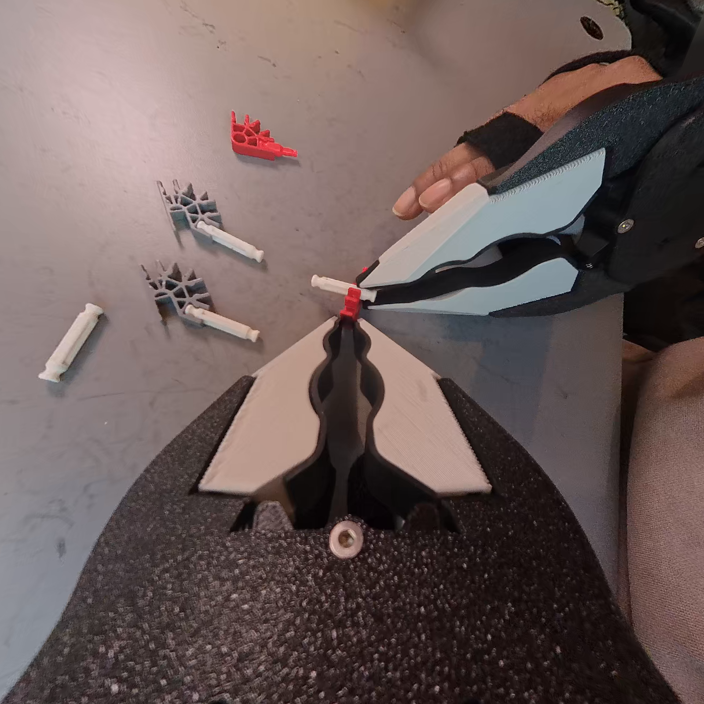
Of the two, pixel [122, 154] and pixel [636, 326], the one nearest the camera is pixel [122, 154].
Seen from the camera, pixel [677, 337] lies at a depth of 277 millimeters.
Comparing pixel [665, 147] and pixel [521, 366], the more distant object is pixel [521, 366].
